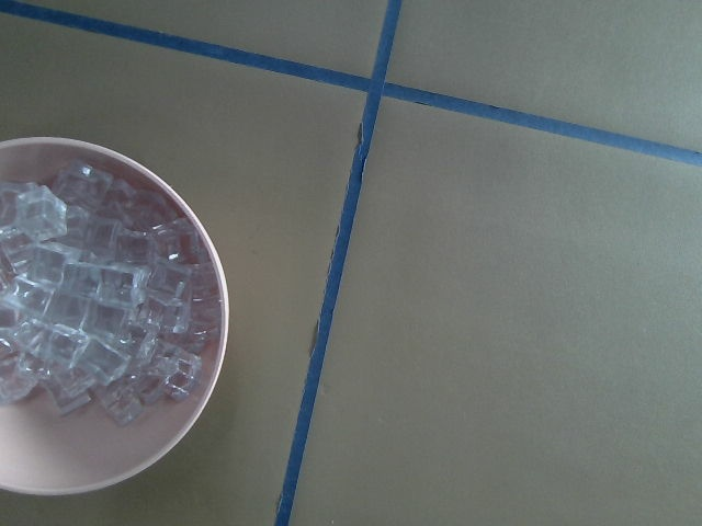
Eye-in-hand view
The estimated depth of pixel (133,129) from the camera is 376 millimetres.
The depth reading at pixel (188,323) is 329 millimetres.
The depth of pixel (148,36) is 375 millimetres.
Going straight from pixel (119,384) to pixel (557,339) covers 317 millimetres.
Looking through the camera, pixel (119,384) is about 341 millimetres away.
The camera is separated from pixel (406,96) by 379 millimetres.
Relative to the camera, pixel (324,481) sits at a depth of 387 millimetres.
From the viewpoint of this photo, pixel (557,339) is 386 millimetres away.
